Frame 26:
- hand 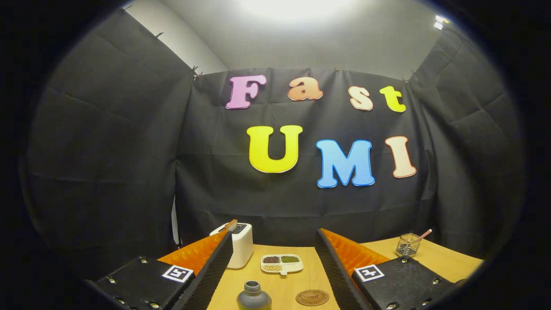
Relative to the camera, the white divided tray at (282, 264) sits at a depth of 48.2 centimeters.
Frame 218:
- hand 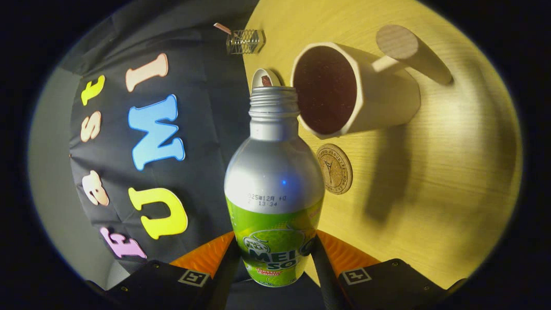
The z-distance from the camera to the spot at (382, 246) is 21.5 centimeters.
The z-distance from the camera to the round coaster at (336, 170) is 30.2 centimeters.
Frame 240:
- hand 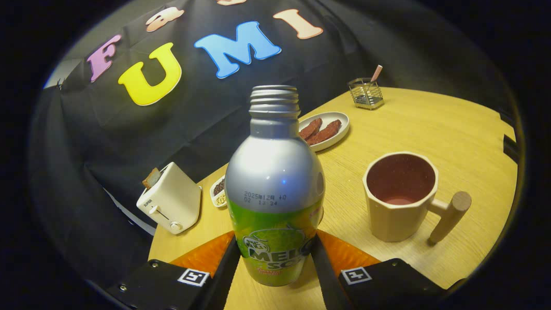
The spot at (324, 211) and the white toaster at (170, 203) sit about 33.9 centimeters from each other.
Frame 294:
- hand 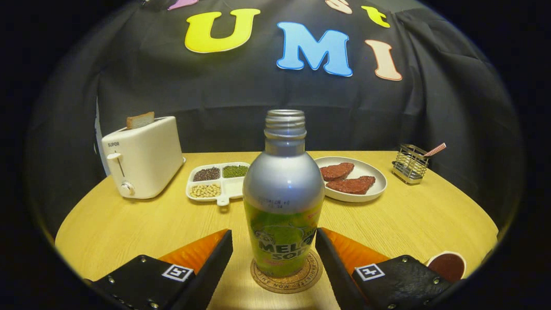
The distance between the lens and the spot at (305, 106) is 61.6 centimeters.
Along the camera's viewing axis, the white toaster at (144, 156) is 23.5 centimeters out.
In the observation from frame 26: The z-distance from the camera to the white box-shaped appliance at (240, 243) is 46.2 centimeters.
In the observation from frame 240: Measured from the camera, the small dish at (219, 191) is 43.9 centimeters away.
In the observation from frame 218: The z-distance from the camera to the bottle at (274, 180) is 8.3 centimeters.
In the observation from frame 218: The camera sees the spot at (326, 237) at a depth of 11.9 centimeters.
